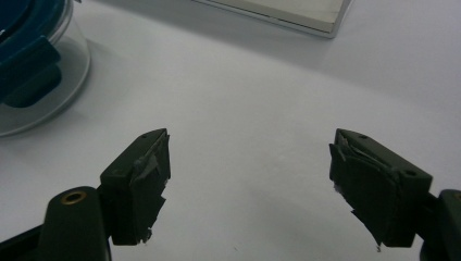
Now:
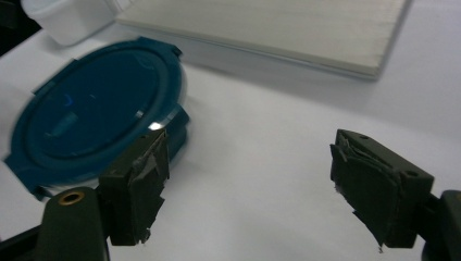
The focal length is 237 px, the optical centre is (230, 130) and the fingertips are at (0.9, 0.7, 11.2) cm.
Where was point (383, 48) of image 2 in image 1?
[340, 4]
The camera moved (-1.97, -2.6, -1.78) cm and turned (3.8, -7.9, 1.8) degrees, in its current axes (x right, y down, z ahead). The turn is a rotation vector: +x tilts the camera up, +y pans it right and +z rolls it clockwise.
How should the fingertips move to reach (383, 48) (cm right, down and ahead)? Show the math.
Match in image 1: (340, 4)
Lens distortion: small
Corrected for the turn = (340, 4) rotated by (-3.8, 7.9, -1.8) degrees = (374, 11)
Shift in y = 11 - 48 = -37 px
Pixels from centre = 11 - 130 = -119 px
Depth = (focal length * move down - pixels from centre * move ahead) / shift = (237 * (-2.6) - (-119) * (-1.78)) / (-37) = (-616.2 - 211.82) / (-37) = -828.02 / (-37) = 22.4 cm
Right of the camera = (x - centre x) * depth / focal length = (383 - 230) * 22.4 / 237 = 14.5 cm
Down from the camera = (y - centre y) * depth / focal length = (48 - 130) * 22.4 / 237 = -7.8 cm
From the fingertips = (right, down, depth) - fingertips = (14.5, -7.8, 22.4) - (0.9, 0.7, 11.2) = (13.6, -8.5, 11.2) cm
Between the fingers? no
